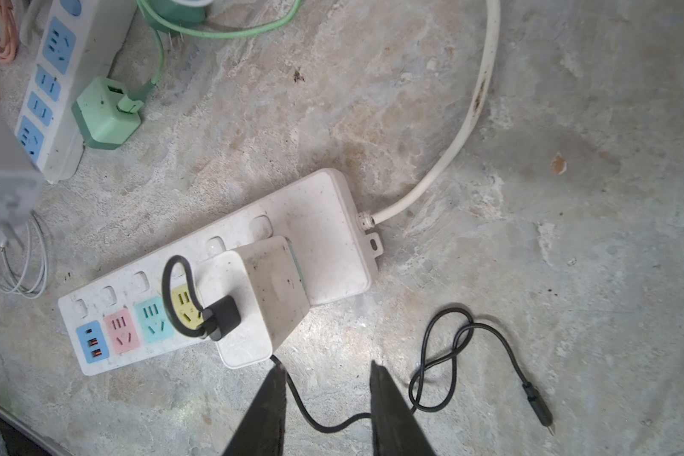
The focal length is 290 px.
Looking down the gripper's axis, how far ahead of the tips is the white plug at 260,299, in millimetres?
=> Around 50 millimetres forward.
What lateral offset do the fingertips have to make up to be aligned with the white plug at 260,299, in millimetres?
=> Close to 36 millimetres to the left.
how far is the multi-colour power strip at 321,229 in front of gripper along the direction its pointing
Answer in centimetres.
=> That'd be 10.3 centimetres.
